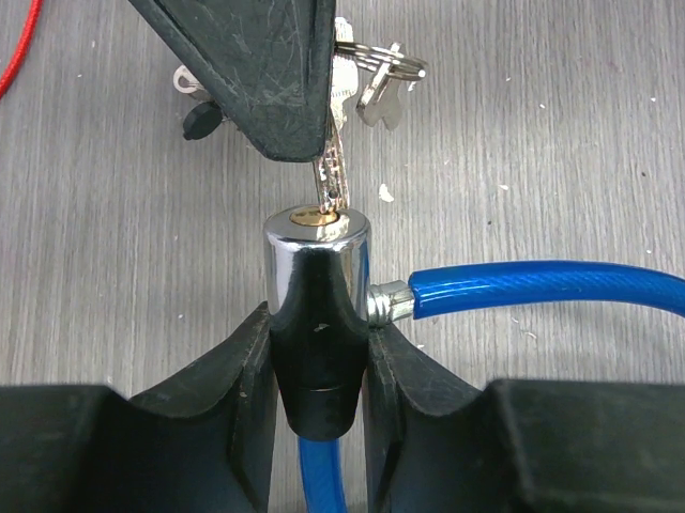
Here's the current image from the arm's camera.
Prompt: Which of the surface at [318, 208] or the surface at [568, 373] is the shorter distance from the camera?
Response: surface at [318, 208]

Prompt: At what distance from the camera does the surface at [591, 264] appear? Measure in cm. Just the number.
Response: 12.8

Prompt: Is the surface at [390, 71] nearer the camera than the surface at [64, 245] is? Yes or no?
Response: yes

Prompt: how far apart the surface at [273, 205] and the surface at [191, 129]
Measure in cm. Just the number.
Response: 5.9

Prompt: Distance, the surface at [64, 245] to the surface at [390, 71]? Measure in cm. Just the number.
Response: 24.1

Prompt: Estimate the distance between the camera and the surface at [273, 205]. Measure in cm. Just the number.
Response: 25.8

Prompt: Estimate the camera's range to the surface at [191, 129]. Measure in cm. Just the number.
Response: 24.1

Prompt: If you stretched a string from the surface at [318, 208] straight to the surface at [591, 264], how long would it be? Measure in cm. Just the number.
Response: 7.8

